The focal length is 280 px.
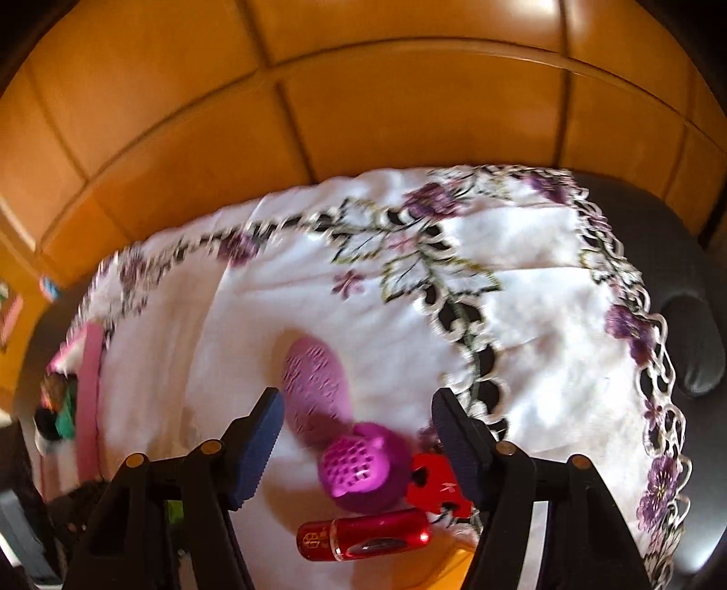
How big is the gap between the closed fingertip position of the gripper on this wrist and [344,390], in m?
0.034

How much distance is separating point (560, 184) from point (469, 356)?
25.6 centimetres

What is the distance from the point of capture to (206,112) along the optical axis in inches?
9.73

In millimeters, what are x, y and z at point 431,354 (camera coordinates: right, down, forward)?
(49, 25, 179)

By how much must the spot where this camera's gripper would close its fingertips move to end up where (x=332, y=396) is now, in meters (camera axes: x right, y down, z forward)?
(-0.016, 0.009, 0.026)

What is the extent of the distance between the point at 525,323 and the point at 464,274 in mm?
61

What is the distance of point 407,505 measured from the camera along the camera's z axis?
13.1cm

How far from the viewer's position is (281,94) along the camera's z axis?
246 millimetres

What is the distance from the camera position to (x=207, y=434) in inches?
6.85

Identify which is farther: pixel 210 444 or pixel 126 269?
pixel 126 269

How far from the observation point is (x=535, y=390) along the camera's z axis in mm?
149

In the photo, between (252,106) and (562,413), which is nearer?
(562,413)

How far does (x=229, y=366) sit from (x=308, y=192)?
0.217 meters

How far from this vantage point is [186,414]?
18.4 cm

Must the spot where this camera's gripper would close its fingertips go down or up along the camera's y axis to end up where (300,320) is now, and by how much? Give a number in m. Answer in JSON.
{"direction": "up", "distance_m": 0.034}

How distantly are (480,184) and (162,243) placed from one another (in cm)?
43.5

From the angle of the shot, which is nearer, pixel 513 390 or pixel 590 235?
pixel 513 390

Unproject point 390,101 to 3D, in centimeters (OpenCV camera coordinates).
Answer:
(4.0, -25.8, 26.0)

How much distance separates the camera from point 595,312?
16.2 centimetres

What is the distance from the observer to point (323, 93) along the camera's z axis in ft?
0.822

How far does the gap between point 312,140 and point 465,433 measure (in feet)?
1.183

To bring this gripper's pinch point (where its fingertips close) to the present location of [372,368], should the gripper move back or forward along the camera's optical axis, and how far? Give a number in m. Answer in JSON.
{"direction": "forward", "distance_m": 0.053}

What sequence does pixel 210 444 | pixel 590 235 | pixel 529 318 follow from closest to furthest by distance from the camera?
1. pixel 210 444
2. pixel 529 318
3. pixel 590 235

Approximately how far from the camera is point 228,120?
0.869ft

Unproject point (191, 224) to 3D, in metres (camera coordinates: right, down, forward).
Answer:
(-0.242, -0.135, 0.341)

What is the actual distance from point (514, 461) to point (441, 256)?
180mm

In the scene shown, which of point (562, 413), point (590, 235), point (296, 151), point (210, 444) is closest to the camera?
point (210, 444)
